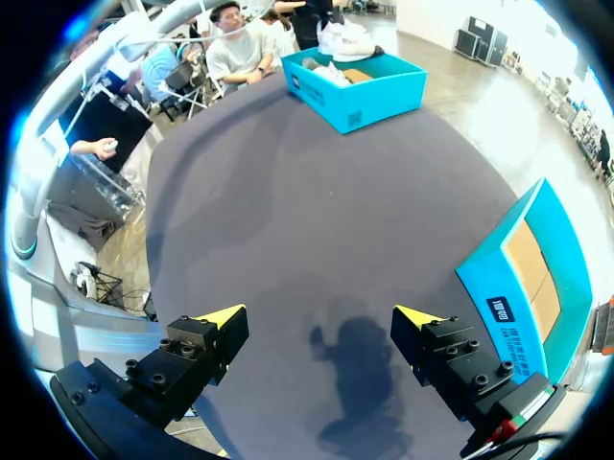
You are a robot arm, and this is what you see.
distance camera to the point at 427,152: 42.4 cm
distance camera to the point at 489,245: 25.4 cm
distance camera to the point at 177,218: 44.7 cm
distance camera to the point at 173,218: 45.1 cm
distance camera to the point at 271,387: 28.5 cm
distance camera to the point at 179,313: 35.4 cm
